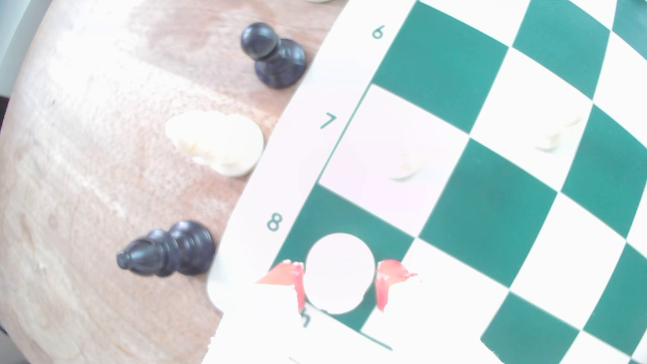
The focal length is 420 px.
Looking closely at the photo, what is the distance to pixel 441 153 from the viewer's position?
133 mm

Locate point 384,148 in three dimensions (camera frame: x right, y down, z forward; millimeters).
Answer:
(15, -14, 136)

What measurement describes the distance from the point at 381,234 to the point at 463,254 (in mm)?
28

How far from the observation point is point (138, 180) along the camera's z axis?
0.504 ft

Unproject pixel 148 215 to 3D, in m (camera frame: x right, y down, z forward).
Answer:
(-0.077, 0.010, 0.152)

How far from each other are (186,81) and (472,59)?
0.109m

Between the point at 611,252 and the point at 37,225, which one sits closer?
the point at 611,252

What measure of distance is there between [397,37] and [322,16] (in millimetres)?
29

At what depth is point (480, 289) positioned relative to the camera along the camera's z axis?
0.424 ft

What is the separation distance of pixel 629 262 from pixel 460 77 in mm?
97

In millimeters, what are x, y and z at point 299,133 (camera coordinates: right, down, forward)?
(-14, -19, 142)

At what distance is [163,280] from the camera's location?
15.1 cm

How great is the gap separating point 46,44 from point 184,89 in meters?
0.128

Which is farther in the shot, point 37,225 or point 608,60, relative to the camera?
point 37,225

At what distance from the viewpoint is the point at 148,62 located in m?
0.154

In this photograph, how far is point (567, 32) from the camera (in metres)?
0.124

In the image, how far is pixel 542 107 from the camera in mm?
127

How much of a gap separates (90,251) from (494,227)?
170 mm

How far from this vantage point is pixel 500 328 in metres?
0.127

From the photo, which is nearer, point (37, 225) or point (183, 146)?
point (183, 146)

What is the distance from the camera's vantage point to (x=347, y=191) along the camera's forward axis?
138 millimetres
